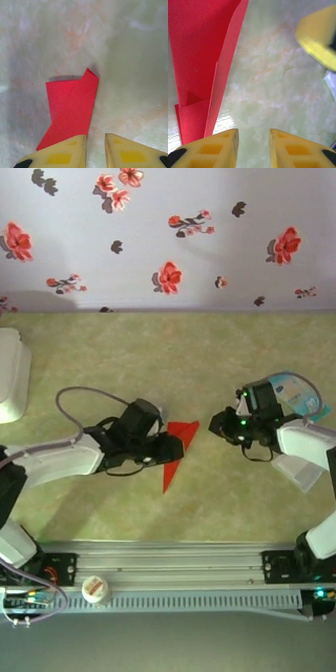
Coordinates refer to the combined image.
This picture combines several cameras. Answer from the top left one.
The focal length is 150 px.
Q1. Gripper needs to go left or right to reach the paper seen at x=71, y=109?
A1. left

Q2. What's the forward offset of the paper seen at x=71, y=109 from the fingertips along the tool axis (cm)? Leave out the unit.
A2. 7.4

